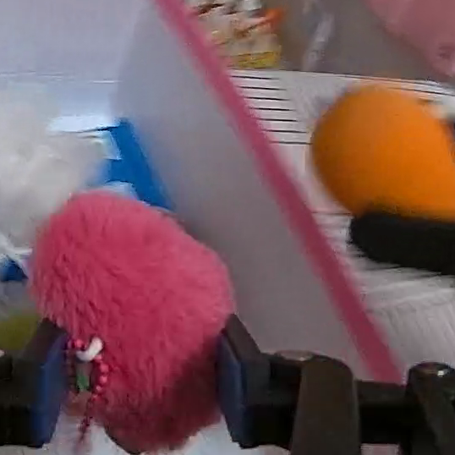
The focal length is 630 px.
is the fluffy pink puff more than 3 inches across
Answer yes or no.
No.
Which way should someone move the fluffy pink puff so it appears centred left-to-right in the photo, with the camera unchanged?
right
